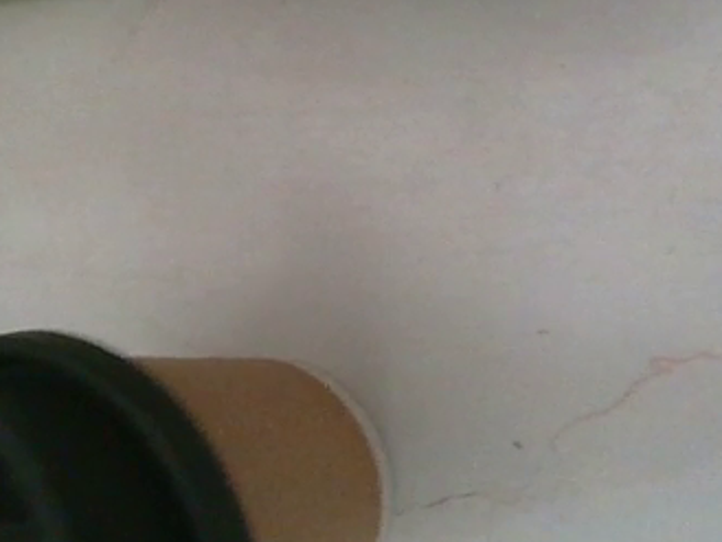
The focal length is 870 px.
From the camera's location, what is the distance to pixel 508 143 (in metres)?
0.198

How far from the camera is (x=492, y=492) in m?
0.201

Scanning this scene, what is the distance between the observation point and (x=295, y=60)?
22.1cm

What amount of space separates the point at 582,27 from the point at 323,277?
0.272 ft

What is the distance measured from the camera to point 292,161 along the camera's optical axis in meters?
0.221

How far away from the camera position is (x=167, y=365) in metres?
0.169

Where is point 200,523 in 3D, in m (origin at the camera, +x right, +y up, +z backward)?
(-0.023, -0.037, -0.123)

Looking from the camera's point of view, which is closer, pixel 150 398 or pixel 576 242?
pixel 150 398

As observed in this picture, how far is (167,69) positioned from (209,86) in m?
0.015

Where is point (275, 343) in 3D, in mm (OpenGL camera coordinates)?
(-23, -19, -224)

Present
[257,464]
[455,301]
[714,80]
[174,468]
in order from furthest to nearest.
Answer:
[455,301], [714,80], [257,464], [174,468]

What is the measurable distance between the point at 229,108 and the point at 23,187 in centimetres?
7.9

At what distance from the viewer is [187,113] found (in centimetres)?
23.5

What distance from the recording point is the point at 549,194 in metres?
0.194

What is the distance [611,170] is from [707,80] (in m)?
0.025

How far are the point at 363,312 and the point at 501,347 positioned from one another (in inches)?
1.39

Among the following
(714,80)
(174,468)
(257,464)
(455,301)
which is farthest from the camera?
(455,301)

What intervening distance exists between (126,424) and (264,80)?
4.71 inches

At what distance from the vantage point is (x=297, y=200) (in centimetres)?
22.1

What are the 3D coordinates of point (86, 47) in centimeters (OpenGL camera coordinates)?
(-8.1, 6.6, -25.0)

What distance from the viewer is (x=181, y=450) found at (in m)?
0.128

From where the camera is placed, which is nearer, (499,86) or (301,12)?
(499,86)
